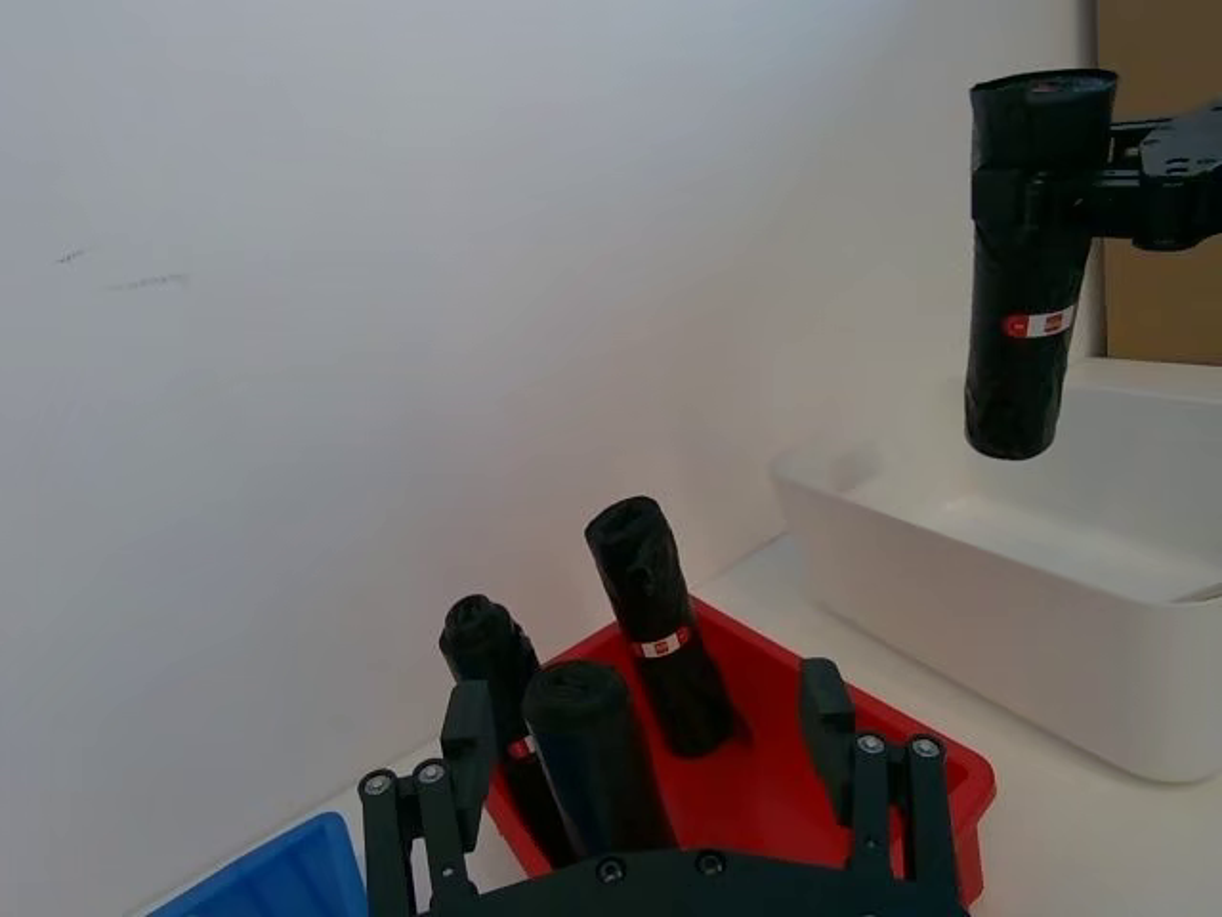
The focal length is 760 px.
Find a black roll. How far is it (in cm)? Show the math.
Location: (590, 746)
Edges: (547, 774), (644, 745)
Apparent size = √((644 - 547)² + (774 - 745)²) = 101 px
Real size ≈ 3.8 cm
Depth = focal length × real size / apparent size = 760 × 3.8 / 101 = 28.6 cm
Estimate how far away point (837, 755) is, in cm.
15.6
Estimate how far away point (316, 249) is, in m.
0.449
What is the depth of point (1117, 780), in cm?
36.4
